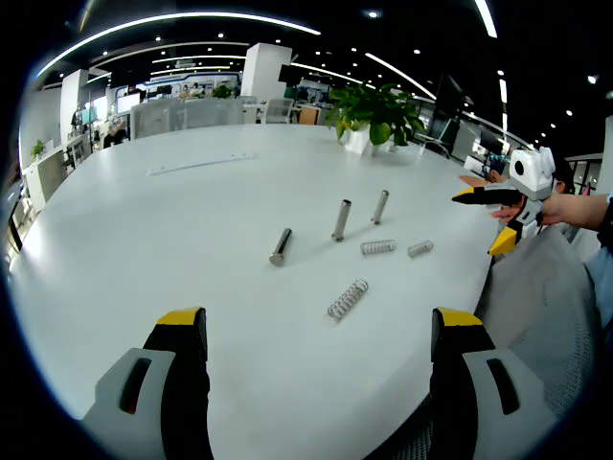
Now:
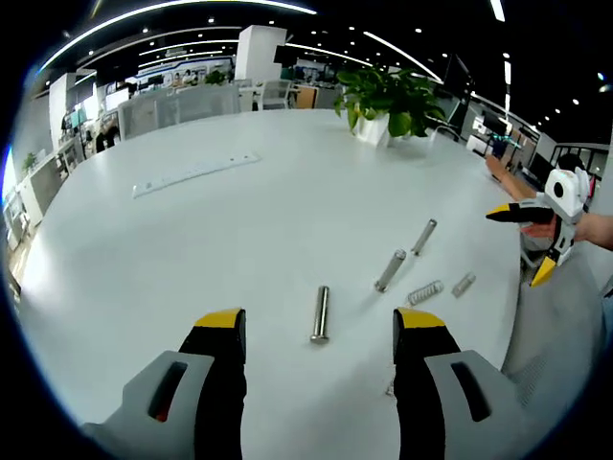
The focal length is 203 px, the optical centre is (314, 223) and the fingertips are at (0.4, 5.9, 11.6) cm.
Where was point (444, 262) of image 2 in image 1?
[403, 231]
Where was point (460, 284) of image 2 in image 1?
[415, 247]
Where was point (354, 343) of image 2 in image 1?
[306, 271]
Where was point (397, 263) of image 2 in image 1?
[345, 210]
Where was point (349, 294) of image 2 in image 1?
[308, 241]
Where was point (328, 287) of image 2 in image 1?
[291, 230]
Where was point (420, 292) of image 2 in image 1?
[373, 245]
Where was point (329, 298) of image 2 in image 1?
[291, 238]
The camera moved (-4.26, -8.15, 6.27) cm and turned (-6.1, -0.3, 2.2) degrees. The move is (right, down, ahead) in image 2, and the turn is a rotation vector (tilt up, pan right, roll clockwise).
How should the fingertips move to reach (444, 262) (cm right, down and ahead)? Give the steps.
Same point in image 1: (403, 231)
Lens distortion: too large to triangulate
Depth ≈ 25.3 cm
Right of the camera ≈ 19.3 cm
Down from the camera ≈ 5.7 cm
Offset = (right, down, depth) - fingertips = (19.3, 5.7, 25.3) - (0.4, 5.9, 11.6) = (18.9, -0.2, 13.7) cm
Between the fingers? no
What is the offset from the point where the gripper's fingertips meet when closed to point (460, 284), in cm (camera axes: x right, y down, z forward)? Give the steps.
Same point in image 1: (415, 247)
Lens distortion: too large to triangulate
Depth ≈ 21.0 cm
Right of the camera ≈ 19.3 cm
Down from the camera ≈ 8.0 cm
Offset = (right, down, depth) - fingertips = (19.3, 8.0, 21.0) - (0.4, 5.9, 11.6) = (18.9, 2.1, 9.4) cm
Between the fingers? no
